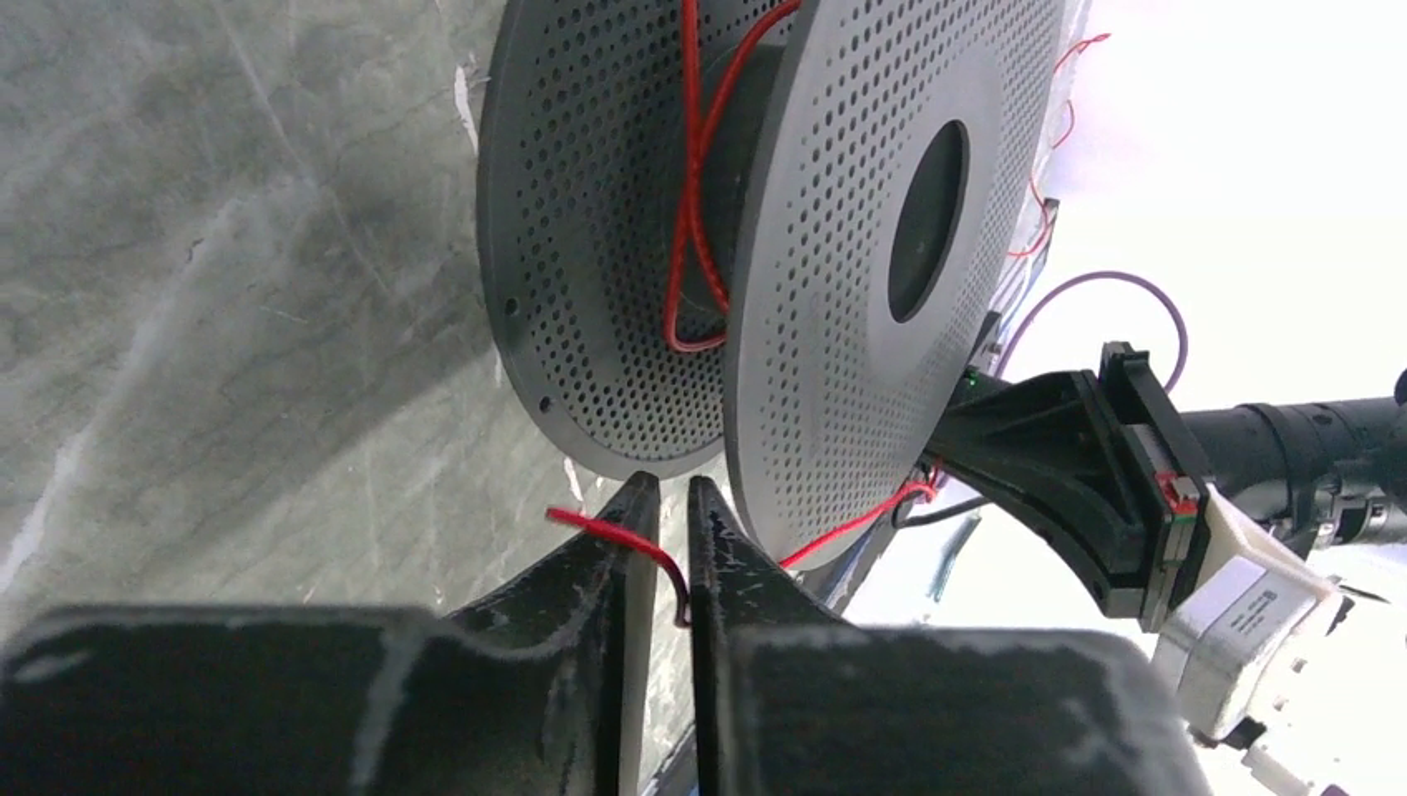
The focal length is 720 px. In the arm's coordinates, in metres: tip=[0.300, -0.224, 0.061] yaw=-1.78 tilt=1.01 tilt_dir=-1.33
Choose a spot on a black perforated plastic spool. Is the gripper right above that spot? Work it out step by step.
Black perforated plastic spool: at (623, 398)
Where the gripper would land: (501, 411)
Gap right in the image: about 0.045 m
Gap up in the image: about -0.016 m
Image right, in the arm's axes = (cos(yaw), sin(yaw)) = (cos(-1.78), sin(-1.78)) = (-0.208, -0.978)
Image up, in the arm's axes = (-sin(yaw), cos(yaw)) = (0.978, -0.208)
Move = gap right * image right + gap up * image up = 0.045 * (-0.208, -0.978) + (-0.016) * (0.978, -0.208) = (-0.025, -0.041) m
Goal = tip + move = (0.300, -0.224) + (-0.025, -0.041) = (0.275, -0.265) m
Distance to move = sqrt((-0.025)^2 + (-0.041)^2) = 0.048 m
Lined up (within 0.02 m)? 0.048 >= 0.02, so no
